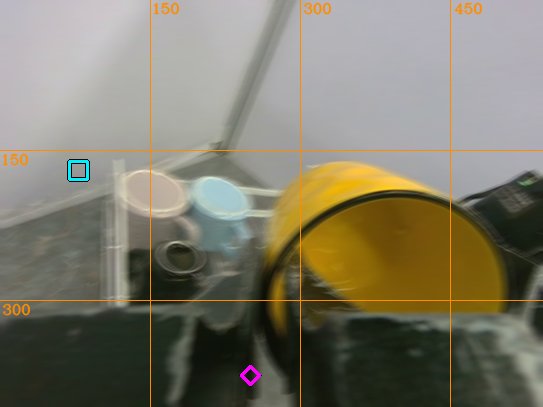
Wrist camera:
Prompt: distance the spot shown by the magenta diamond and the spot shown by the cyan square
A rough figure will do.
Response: 0.56m.

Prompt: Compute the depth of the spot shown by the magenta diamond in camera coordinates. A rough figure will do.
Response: 0.08m.

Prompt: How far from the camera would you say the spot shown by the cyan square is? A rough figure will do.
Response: 0.53m.

